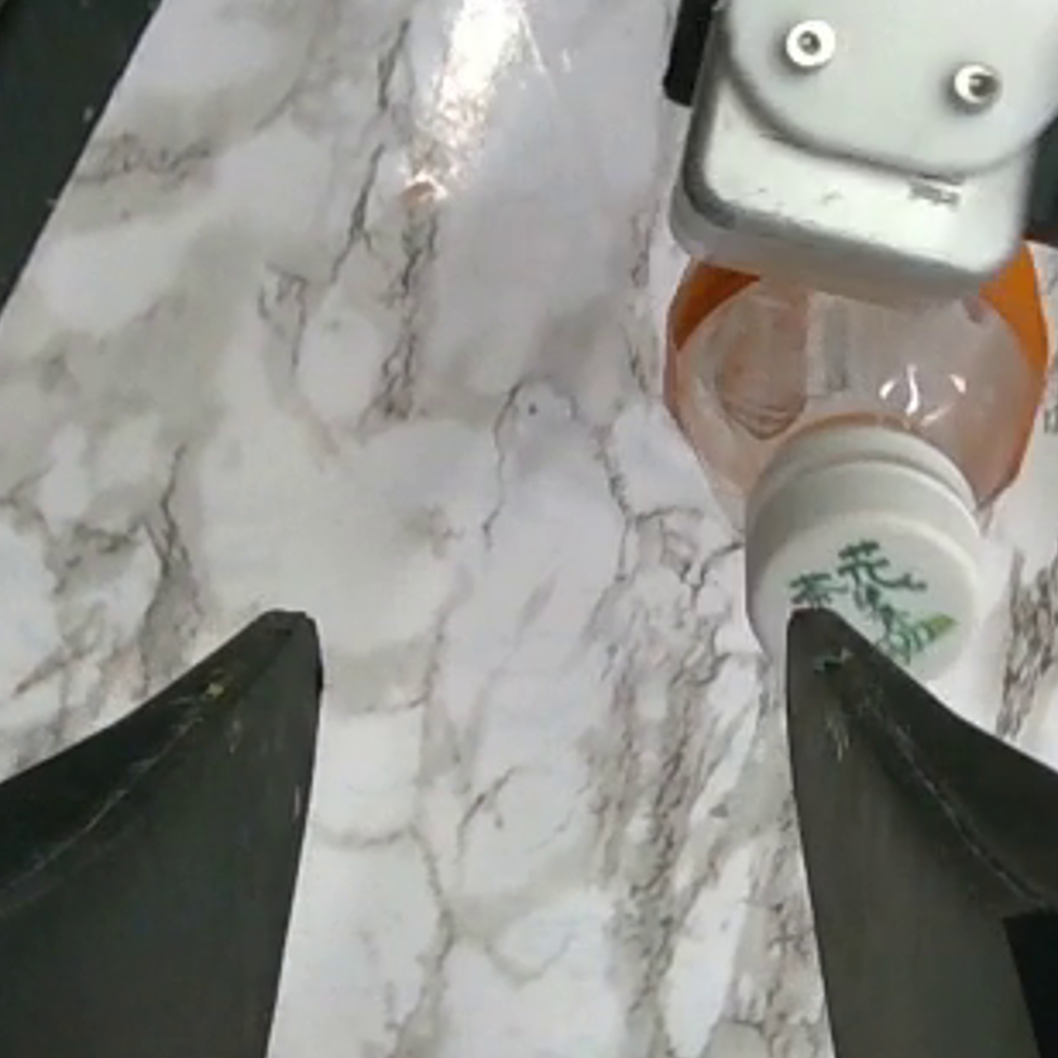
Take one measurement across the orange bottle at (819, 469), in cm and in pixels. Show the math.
Real size ≈ 4.8 cm
Edge pixels: (708, 474), (1017, 462)
Apparent size = √((1017 - 708)² + (474 - 462)²) = 309 px
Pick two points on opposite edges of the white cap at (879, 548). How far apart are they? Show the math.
Real size ≈ 3.4 cm
Edge pixels: (747, 532), (986, 561)
Apparent size = √((986 - 747)² + (561 - 532)²) = 241 px
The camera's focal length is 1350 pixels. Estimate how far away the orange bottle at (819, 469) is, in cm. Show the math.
Depth = focal length × real size / apparent size = 1350 × 4.8 / 309 = 21.0 cm
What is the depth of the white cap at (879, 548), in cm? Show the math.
Depth = focal length × real size / apparent size = 1350 × 3.4 / 241 = 19.0 cm
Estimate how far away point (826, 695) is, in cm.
12.1
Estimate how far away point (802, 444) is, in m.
0.194
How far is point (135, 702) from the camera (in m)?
0.391
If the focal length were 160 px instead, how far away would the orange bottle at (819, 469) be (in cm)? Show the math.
Depth = focal length × real size / apparent size = 160 × 4.8 / 309 = 2.5 cm
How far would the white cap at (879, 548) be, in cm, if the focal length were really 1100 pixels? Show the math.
Depth = focal length × real size / apparent size = 1100 × 3.4 / 241 = 15.5 cm
